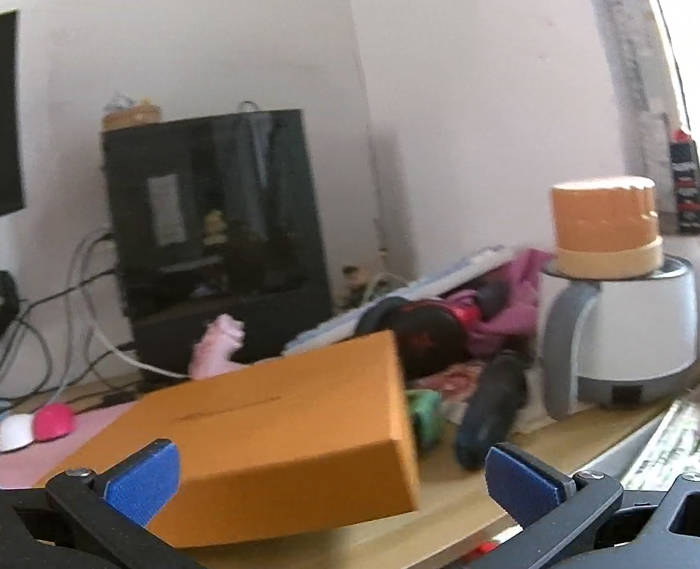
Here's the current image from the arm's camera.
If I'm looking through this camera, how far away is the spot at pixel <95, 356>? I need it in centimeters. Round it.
81

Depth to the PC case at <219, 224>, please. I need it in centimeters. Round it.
76

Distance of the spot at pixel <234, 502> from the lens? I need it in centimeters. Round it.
24

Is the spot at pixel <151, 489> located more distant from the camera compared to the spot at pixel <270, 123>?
No.

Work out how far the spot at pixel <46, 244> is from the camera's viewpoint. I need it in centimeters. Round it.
77

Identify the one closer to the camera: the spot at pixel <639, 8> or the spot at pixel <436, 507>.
spot at pixel <436, 507>

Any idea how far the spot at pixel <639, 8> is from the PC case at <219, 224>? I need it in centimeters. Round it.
73

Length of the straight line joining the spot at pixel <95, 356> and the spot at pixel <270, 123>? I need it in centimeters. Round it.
54

